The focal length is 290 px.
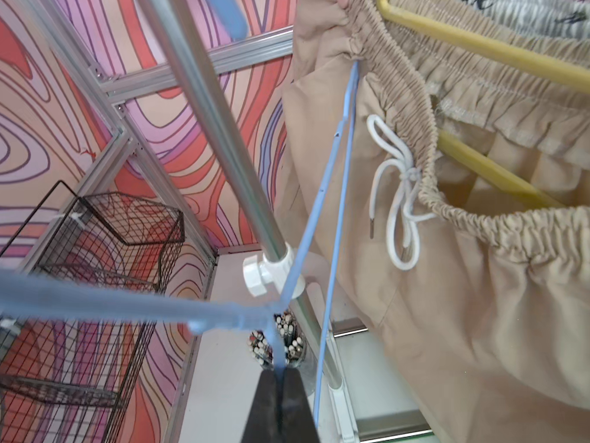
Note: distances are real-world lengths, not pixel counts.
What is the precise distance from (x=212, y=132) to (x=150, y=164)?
20.88 inches

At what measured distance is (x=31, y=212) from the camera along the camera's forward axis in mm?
373

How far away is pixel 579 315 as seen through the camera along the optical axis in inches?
6.23

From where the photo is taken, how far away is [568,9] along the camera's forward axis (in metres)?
0.170

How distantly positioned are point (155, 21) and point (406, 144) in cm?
16.6

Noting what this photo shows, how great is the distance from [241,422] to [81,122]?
58.0cm

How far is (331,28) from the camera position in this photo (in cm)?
24.1

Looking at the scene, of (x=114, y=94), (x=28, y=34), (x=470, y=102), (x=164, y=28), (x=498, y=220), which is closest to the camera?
(x=164, y=28)

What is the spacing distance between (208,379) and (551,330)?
593 mm

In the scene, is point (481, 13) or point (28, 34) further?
point (28, 34)

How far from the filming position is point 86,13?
0.437 meters

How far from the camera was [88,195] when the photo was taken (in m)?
0.410

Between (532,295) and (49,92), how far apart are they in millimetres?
613

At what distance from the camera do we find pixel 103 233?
0.474 meters

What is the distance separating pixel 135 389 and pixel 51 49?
0.567 meters

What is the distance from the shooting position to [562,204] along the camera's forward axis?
0.164 meters

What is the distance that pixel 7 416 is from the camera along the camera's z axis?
0.311 metres

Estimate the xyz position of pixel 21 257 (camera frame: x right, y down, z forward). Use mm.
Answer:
(-357, 44, 352)

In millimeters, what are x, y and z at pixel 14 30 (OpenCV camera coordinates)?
(-396, -253, 384)

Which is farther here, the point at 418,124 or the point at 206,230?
the point at 206,230

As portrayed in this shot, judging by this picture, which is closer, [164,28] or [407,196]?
[164,28]

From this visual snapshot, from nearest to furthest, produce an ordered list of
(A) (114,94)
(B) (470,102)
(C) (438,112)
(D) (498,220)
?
(D) (498,220), (B) (470,102), (C) (438,112), (A) (114,94)

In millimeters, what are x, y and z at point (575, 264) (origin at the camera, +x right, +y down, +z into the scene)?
(134, 19, 148)
